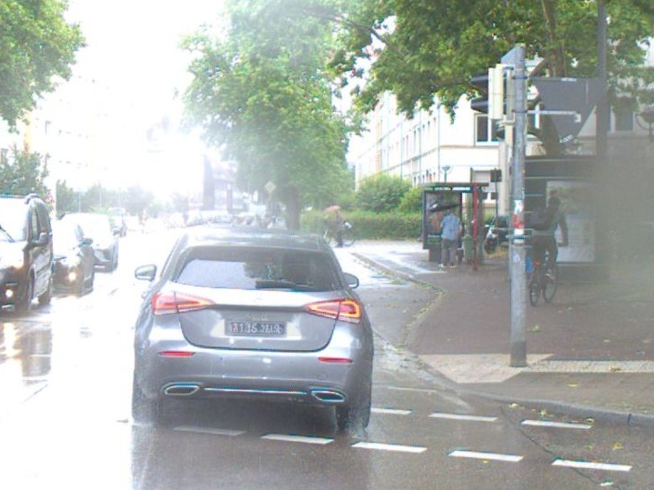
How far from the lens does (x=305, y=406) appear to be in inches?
400

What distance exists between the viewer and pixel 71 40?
59221mm

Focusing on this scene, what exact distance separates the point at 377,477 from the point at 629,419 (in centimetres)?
328

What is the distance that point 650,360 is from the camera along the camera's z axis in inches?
659

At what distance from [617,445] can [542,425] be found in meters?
1.08

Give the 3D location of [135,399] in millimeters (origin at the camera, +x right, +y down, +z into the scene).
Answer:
(-1309, 1011, 10026)

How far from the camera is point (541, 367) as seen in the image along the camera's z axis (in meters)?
16.3

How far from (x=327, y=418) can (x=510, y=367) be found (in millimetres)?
6689

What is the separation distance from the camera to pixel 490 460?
10.1 meters

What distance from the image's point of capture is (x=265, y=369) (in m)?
10.1

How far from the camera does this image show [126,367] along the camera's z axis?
9.95m

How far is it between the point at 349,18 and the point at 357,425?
30.8 metres

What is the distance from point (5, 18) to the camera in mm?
53517

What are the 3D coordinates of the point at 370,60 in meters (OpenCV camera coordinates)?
(1.43, -5.76, 47.98)

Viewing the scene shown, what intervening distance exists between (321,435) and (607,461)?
6.49ft

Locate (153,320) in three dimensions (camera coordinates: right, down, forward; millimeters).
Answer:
(-1205, 499, 10139)

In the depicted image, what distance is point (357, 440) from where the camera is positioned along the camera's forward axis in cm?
1036
